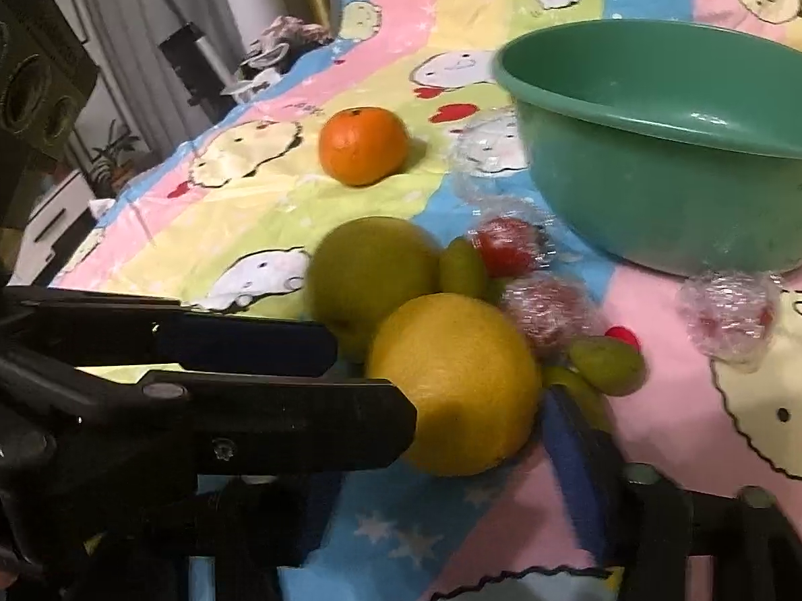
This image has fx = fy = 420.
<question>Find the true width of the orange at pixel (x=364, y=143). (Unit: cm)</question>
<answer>Roughly 6.3 centimeters.</answer>
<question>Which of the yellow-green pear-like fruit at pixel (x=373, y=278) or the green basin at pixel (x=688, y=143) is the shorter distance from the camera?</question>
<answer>The green basin.</answer>
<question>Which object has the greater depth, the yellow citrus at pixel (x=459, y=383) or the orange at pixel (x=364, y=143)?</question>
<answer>The orange.</answer>
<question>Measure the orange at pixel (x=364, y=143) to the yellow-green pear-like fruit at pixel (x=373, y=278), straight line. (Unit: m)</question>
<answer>Roughly 0.147 meters.</answer>
